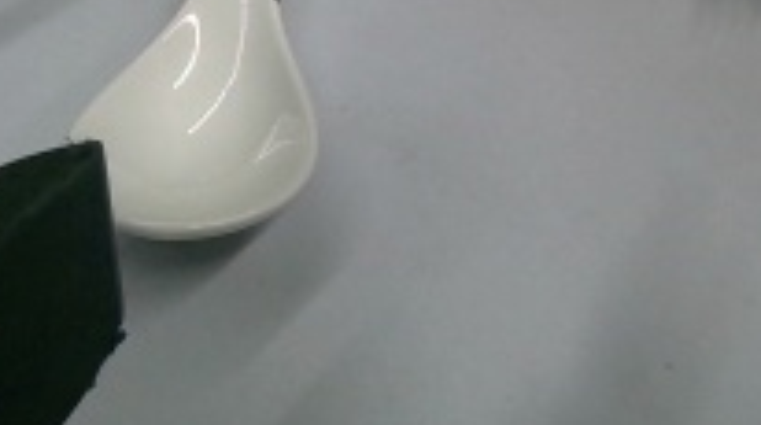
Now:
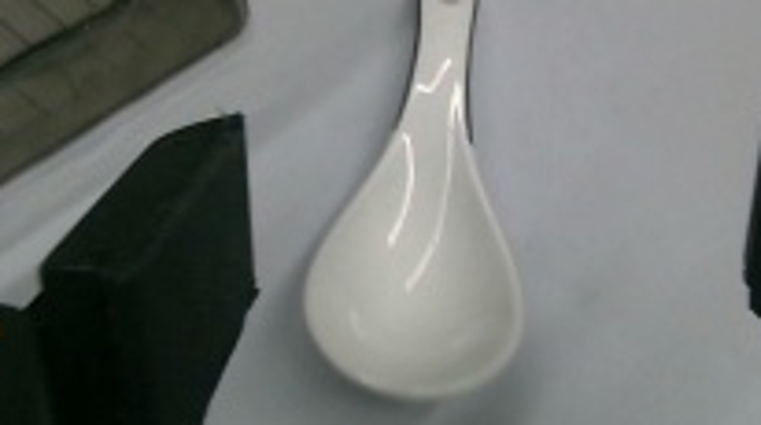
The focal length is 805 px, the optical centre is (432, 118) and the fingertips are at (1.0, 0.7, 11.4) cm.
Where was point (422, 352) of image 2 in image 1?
[198, 192]
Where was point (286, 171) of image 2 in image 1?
[74, 40]
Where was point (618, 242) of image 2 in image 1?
[443, 100]
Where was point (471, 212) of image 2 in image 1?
[269, 60]
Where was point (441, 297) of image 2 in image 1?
[226, 139]
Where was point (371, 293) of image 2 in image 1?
[148, 144]
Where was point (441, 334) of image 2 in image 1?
[226, 179]
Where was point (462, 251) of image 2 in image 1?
[256, 95]
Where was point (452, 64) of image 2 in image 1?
out of view
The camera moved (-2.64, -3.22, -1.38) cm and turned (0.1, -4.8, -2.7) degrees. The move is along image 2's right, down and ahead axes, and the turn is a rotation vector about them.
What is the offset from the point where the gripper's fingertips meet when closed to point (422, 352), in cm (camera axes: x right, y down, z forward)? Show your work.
Same point in image 1: (198, 192)
Lens distortion: small
Without the rotation = (198, 192) rotated by (-0.1, 4.8, 2.7) degrees = (266, 183)
Shift in y = 183 - 352 = -169 px
Pixels from centre = 183 - 118 = 65 px
Depth = (focal length × move down - pixels from centre × move ahead) / shift = (805 × (-3.22) - 65 × (-1.38)) / (-169) = (-2592.1 - (-89.7)) / (-169) = -2502.4 / (-169) = 14.8 cm
Right of the camera = (x - centre x) × depth / focal length = (422 - 432) × 14.8 / 805 = -0.2 cm
Down from the camera = (y - centre y) × depth / focal length = (352 - 118) × 14.8 / 805 = 4.3 cm
From the fingertips = (right, down, depth) - fingertips = (-0.2, 4.3, 14.8) - (1.0, 0.7, 11.4) = (-1.2, 3.6, 3.4) cm
Is that point where the fingertips would close? no
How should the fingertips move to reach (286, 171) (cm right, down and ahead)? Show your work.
Same point in image 1: (74, 40)
Lens distortion: small
Without the rotation = (74, 40) rotated by (-0.1, 4.8, 2.7) degrees = (156, 29)
Shift in y = 29 - 171 = -142 px
Pixels from centre = 29 - 118 = -89 px
Depth = (focal length × move down - pixels from centre × move ahead) / shift = (805 × (-3.22) - (-89) × (-1.38)) / (-142) = (-2592.1 - 122.82) / (-142) = -2714.92 / (-142) = 19.1 cm
Right of the camera = (x - centre x) × depth / focal length = (286 - 432) × 19.1 / 805 = -3.5 cm
Down from the camera = (y - centre y) × depth / focal length = (171 - 118) × 19.1 / 805 = 1.3 cm
From the fingertips = (right, down, depth) - fingertips = (-3.5, 1.3, 19.1) - (1.0, 0.7, 11.4) = (-4.5, 0.6, 7.7) cm
Is that point where the fingertips would close? no
